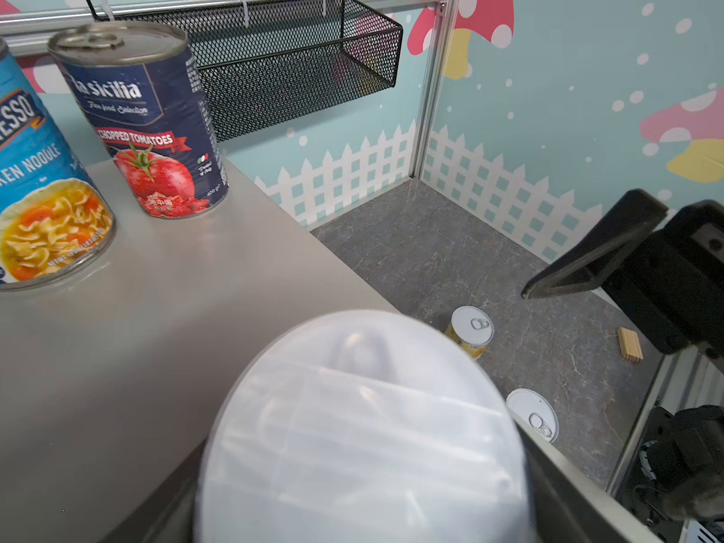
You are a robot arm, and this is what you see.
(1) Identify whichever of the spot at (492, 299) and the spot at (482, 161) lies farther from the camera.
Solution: spot at (482, 161)
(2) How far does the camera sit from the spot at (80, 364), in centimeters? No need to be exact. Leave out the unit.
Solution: 17
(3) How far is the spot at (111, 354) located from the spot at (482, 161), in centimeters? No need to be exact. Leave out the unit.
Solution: 84
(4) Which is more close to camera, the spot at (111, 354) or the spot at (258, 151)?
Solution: spot at (111, 354)
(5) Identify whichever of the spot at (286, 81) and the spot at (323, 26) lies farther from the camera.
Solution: spot at (323, 26)
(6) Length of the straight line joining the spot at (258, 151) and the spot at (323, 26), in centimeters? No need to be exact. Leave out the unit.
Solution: 24
